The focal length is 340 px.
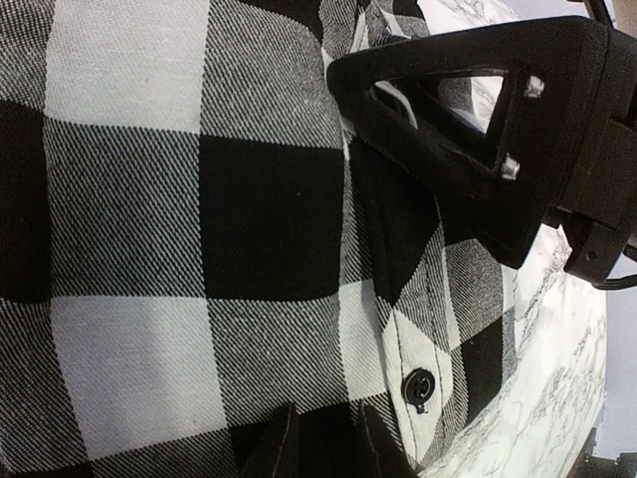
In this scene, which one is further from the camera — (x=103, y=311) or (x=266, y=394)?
(x=266, y=394)

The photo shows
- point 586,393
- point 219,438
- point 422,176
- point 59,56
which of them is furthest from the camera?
point 586,393

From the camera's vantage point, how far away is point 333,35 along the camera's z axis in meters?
0.098

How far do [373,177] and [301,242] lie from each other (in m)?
0.032

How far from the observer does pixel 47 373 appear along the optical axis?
54 millimetres

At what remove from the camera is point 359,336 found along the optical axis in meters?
0.102

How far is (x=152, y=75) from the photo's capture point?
0.064 metres

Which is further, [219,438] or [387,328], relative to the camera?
[387,328]

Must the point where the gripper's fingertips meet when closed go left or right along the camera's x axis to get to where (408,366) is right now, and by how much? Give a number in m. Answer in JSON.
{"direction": "right", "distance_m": 0.028}

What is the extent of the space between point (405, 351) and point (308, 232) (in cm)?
5.3

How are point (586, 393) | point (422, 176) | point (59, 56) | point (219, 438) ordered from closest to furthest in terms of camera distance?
point (59, 56) < point (219, 438) < point (422, 176) < point (586, 393)

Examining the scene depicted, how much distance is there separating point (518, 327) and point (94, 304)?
25.9 centimetres

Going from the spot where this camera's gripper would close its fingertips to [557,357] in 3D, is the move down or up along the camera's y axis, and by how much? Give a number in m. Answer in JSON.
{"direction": "down", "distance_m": 0.062}

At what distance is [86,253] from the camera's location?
6.0 cm

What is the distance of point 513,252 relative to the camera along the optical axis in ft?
0.271

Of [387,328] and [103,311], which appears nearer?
[103,311]

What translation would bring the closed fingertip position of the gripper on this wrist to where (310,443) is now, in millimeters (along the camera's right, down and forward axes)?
(-5, 7, -3)

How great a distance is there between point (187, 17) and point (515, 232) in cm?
10.1

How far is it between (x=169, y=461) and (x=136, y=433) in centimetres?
1.2

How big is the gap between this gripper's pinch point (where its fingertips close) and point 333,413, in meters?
0.003

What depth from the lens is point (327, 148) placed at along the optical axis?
93 millimetres

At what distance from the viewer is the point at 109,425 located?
0.197 ft

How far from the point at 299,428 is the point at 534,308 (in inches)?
9.61

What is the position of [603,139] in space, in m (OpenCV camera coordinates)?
(0.067, -0.025, 0.059)

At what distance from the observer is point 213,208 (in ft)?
0.248

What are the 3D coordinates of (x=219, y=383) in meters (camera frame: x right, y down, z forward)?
(-0.027, 0.035, 0.078)

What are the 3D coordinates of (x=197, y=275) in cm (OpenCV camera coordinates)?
(-3.0, 0.7, 7.5)
